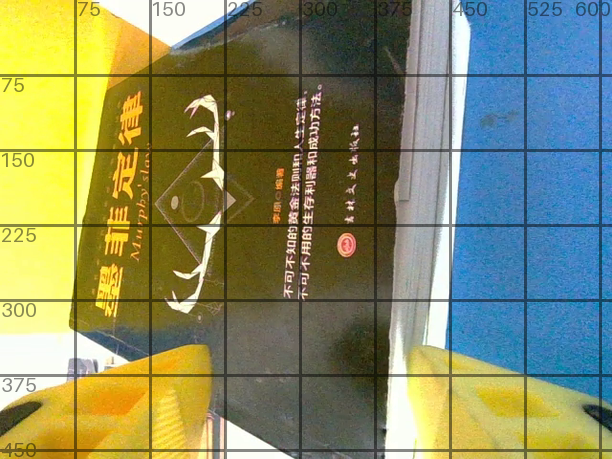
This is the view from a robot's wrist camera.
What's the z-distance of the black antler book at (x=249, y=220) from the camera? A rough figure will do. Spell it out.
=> Twelve centimetres
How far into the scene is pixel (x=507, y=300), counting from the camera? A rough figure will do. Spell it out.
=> Ten centimetres
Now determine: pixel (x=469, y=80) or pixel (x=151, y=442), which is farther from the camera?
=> Pixel (x=469, y=80)
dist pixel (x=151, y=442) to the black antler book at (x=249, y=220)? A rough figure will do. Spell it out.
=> Seven centimetres
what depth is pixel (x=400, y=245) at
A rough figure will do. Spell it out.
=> Nine centimetres
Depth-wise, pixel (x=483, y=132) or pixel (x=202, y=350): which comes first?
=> Pixel (x=202, y=350)
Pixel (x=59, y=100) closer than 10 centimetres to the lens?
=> Nope
